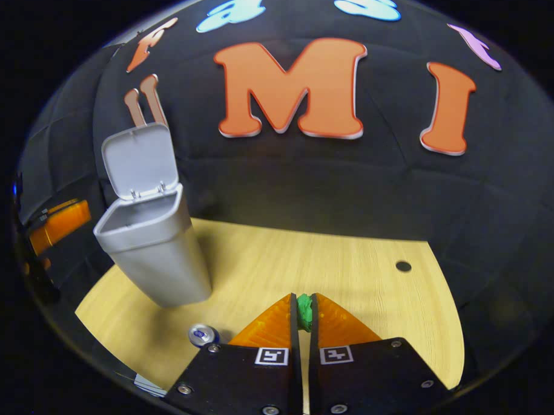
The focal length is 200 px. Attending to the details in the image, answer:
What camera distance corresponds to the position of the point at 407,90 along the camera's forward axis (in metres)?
0.288

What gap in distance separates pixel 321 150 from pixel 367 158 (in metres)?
0.116

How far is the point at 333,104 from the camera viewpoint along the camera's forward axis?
1.208ft

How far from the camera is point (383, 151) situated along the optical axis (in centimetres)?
39.9

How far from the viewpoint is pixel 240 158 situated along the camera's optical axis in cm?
54.1

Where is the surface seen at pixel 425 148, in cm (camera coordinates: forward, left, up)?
(35.4, -35.5, 16.9)

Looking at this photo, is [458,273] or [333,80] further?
[458,273]

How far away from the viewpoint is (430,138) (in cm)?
33.3

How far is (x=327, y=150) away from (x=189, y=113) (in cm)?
40.4

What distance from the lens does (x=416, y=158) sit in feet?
1.252

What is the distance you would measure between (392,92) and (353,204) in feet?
1.179

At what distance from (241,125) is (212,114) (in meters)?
0.102

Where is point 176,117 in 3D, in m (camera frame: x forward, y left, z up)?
(0.458, 0.297, 0.294)

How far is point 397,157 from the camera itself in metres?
0.397

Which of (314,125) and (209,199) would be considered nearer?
(314,125)

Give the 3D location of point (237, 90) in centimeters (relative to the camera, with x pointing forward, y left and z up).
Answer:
(41.2, 11.0, 34.0)

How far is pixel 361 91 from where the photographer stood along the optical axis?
325 millimetres

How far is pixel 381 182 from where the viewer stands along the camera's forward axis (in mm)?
452

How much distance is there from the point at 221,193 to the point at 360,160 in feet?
1.425

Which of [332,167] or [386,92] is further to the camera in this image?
[332,167]

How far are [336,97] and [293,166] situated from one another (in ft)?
0.767

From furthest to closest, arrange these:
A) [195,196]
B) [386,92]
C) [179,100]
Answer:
[195,196] > [179,100] > [386,92]

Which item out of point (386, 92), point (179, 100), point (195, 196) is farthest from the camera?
point (195, 196)
